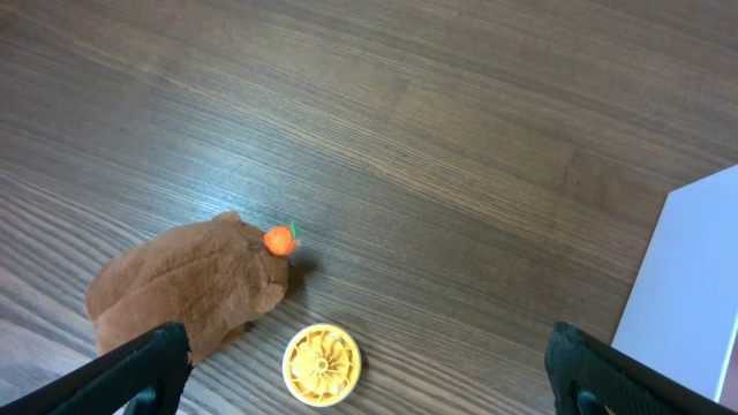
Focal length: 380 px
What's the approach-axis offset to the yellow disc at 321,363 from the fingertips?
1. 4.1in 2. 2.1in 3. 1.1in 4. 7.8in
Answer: 1.
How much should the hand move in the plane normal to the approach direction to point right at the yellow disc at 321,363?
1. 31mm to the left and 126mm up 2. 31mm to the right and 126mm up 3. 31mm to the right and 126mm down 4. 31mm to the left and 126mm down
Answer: 4.
